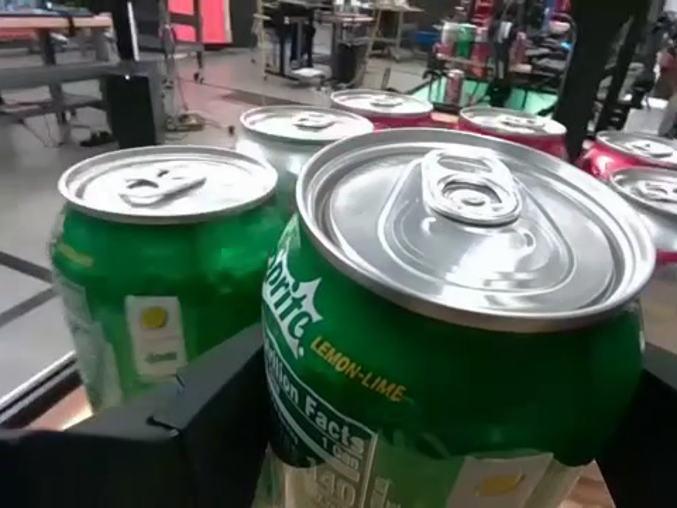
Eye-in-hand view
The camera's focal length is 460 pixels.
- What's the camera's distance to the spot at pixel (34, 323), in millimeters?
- 1800 mm
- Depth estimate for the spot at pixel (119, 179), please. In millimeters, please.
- 129 mm
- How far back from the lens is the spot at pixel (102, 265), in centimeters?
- 12.0 cm
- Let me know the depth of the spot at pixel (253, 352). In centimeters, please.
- 8.6 cm
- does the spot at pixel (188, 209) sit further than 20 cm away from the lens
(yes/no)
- No
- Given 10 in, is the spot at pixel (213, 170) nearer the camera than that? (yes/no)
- Yes
